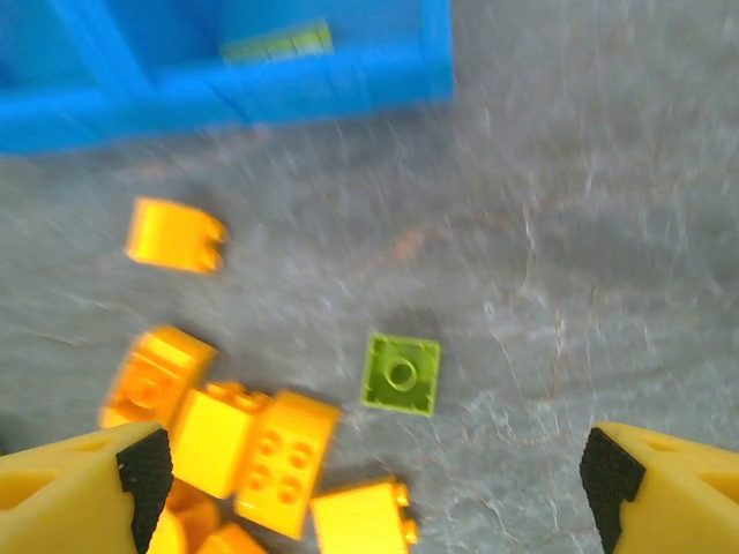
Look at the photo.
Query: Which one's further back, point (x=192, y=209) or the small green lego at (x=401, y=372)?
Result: Point (x=192, y=209).
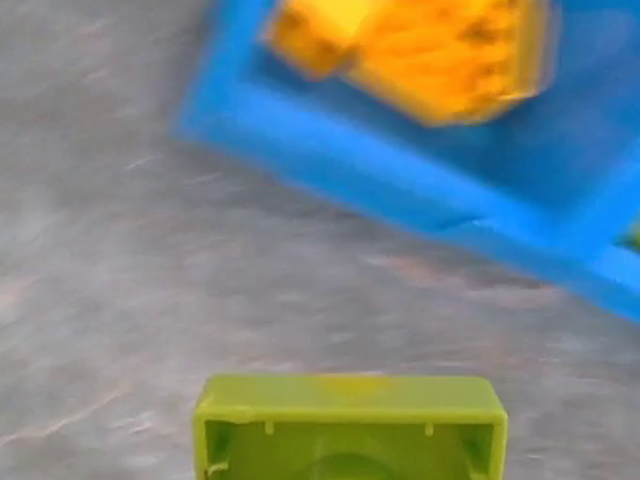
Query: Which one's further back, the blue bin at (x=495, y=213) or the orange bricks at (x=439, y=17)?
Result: The orange bricks.
